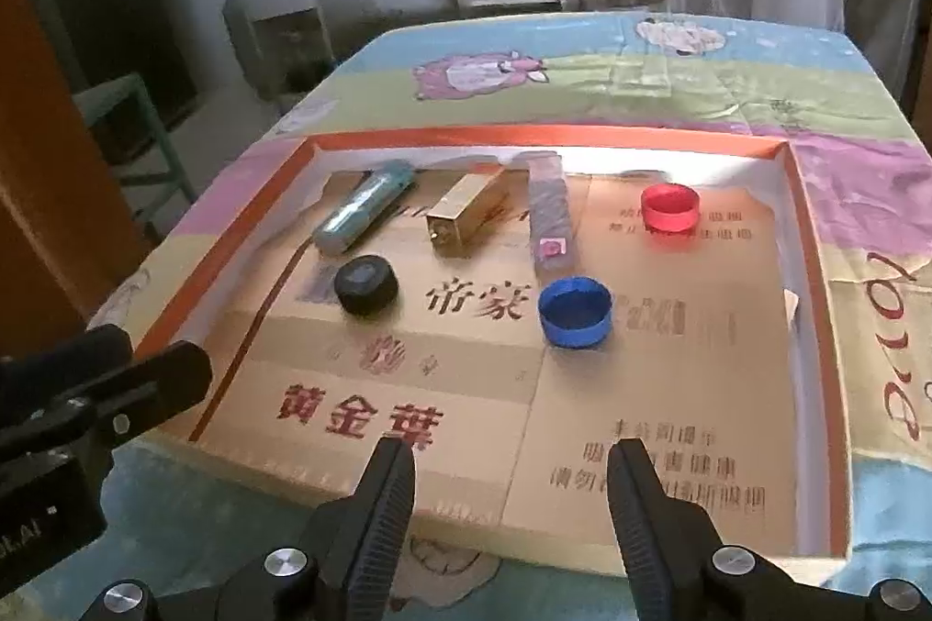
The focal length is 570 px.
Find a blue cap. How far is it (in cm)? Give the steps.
Location: (573, 304)
Edges: (539, 312), (611, 312)
Span in pixels = 611 − 539 = 72 px
Actual span ≈ 3.0 cm
Distance from the camera = focal length × actual span / span in pixels = 570 × 3.0 / 72 = 23.8 cm
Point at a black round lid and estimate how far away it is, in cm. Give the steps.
Location: (364, 284)
Edges: (337, 296), (394, 273)
Span in pixels = √((394 − 337)² + (296 − 273)²) = 61 px
Actual span ≈ 2.9 cm
Distance from the camera = focal length × actual span / span in pixels = 570 × 2.9 / 61 = 27.1 cm
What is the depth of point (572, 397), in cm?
21.9
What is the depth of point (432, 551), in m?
0.183
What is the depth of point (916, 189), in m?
0.289
